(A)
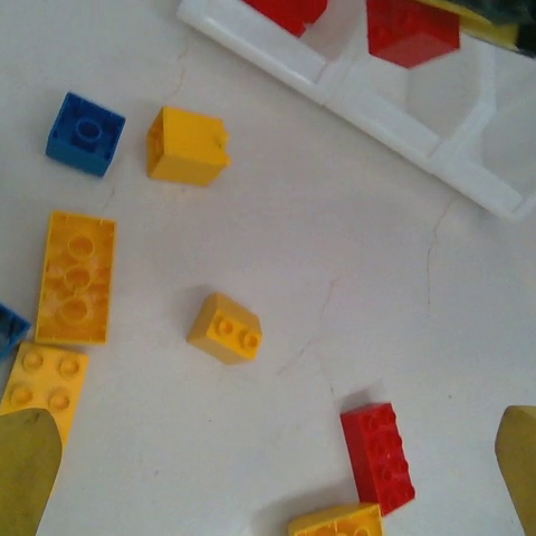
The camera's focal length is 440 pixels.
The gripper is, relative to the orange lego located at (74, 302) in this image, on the right.
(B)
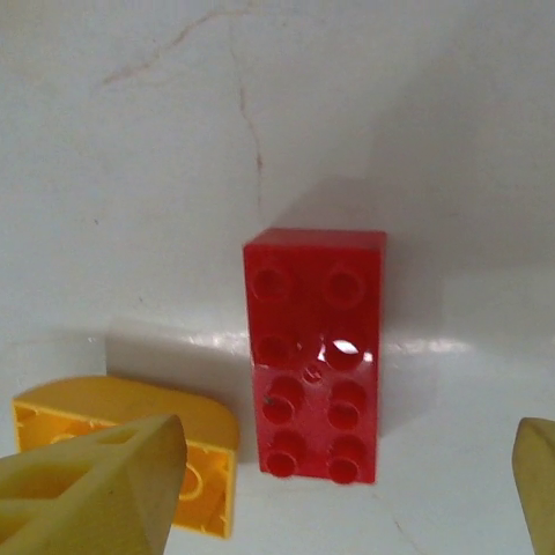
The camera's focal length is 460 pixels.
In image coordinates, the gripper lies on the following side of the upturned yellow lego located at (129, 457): right.
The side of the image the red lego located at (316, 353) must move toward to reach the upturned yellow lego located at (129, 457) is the left.
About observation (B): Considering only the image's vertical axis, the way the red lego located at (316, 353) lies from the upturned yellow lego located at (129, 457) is up.
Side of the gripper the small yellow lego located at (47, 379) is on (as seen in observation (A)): left
